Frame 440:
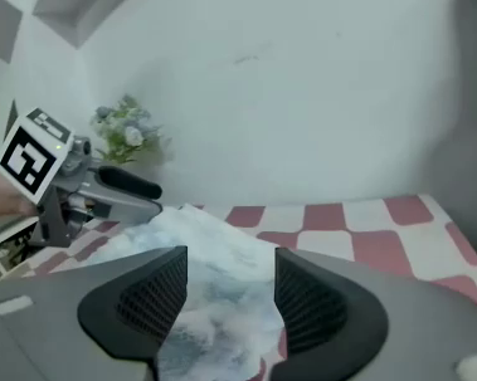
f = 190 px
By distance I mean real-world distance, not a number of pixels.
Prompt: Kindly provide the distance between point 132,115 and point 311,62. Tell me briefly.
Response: About 402 mm apart.

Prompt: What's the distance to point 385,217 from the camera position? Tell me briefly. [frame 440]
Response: 254 mm.

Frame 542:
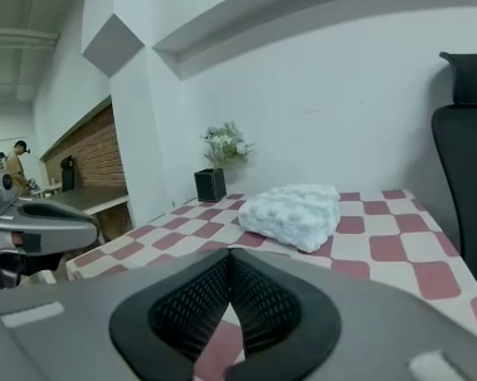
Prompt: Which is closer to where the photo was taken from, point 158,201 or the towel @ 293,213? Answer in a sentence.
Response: The towel @ 293,213 is closer.

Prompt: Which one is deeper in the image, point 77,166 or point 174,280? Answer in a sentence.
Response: Point 77,166 is more distant.

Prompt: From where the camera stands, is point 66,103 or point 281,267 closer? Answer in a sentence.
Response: The closer one is point 281,267.

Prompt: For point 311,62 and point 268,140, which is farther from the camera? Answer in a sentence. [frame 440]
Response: My answer is point 268,140.

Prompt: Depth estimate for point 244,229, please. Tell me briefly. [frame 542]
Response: Somewhere near 499 mm.

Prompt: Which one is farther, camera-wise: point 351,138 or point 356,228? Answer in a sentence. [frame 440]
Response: It's point 351,138.

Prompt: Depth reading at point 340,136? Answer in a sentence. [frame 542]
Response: The depth is 596 mm.

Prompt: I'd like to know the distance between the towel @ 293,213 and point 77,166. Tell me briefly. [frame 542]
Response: Just about 2872 mm.

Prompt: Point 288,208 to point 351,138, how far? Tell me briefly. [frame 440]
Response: 174 mm

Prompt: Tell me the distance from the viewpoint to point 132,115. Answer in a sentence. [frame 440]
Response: It's about 386 mm away.

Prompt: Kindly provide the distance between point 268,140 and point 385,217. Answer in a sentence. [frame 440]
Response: It's about 248 mm.

